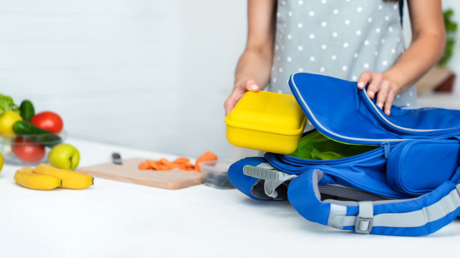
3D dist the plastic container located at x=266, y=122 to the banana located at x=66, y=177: 54 cm.
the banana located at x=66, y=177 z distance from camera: 165 cm.
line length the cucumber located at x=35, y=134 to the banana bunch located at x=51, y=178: 37 cm.
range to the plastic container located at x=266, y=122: 139 cm.
